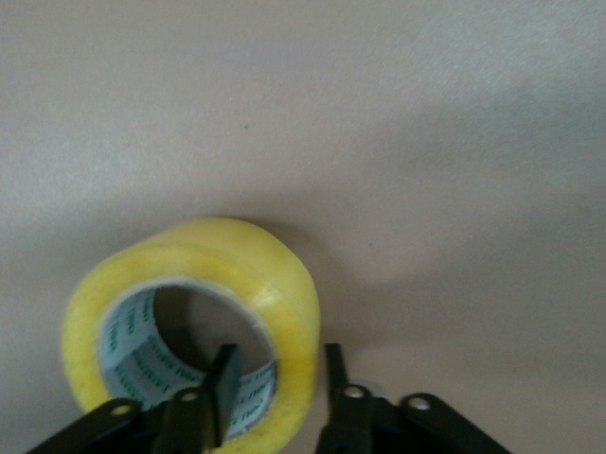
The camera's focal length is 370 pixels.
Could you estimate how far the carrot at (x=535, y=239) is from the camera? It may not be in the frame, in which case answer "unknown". unknown
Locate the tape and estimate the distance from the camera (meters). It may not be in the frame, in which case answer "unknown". (x=218, y=255), 0.132 m
